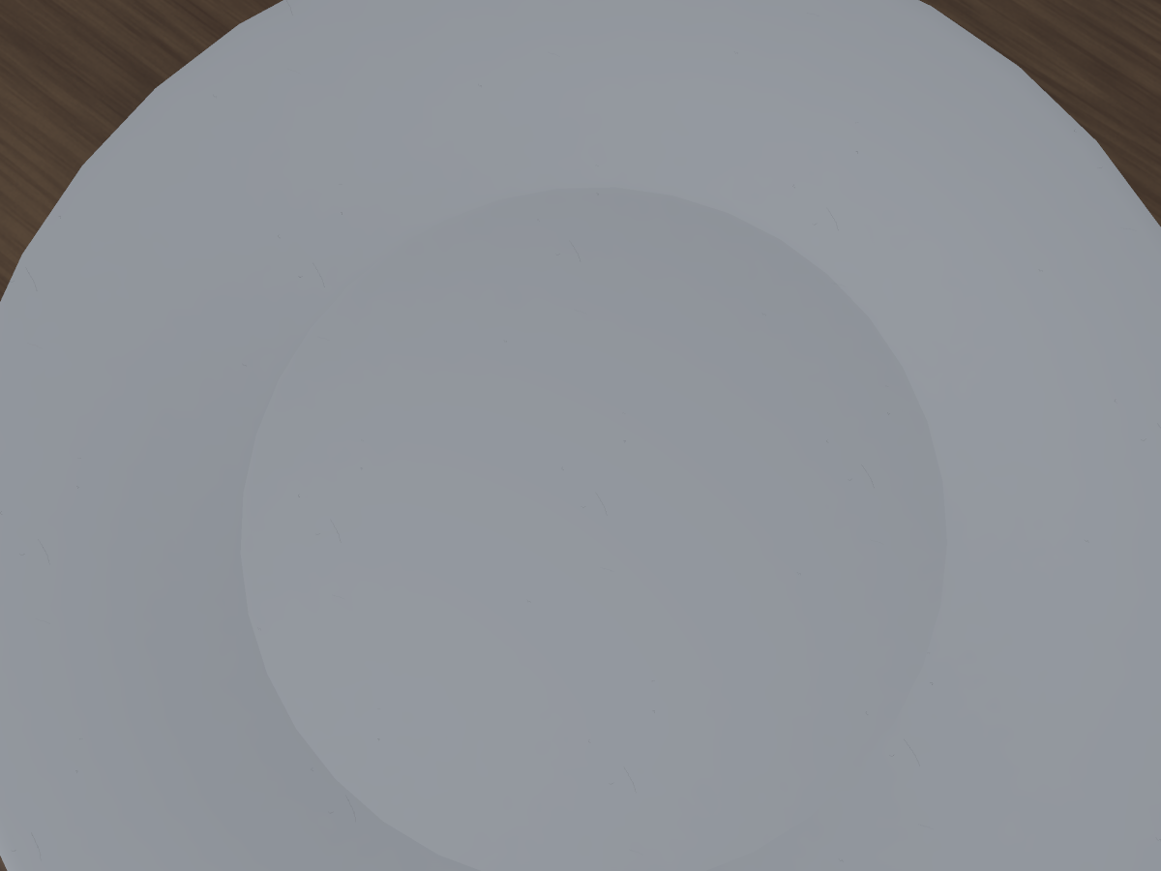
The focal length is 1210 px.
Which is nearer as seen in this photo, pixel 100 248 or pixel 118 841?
pixel 118 841

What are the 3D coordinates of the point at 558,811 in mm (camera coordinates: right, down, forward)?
(-4, 68, 219)

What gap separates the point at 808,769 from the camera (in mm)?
220

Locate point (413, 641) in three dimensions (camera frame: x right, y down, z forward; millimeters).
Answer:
(-31, 38, 226)

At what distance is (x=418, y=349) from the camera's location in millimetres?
238

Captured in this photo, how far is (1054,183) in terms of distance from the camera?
22.7 centimetres

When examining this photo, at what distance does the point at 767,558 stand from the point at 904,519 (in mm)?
27

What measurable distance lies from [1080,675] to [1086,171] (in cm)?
9.2

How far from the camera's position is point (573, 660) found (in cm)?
22.5

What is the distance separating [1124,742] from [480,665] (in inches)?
4.48

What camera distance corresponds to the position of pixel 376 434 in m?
0.235

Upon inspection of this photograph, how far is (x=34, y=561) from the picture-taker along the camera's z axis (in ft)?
0.721

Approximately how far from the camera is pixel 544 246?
9.51 inches

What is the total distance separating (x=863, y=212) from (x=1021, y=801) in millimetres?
112

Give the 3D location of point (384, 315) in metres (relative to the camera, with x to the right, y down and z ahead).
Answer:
(-0.039, -0.024, 0.240)

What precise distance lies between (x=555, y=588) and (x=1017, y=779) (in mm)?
88

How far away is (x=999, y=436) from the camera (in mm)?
227

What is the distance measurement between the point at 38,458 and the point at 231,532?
0.037 m

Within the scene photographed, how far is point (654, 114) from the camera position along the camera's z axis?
0.792ft
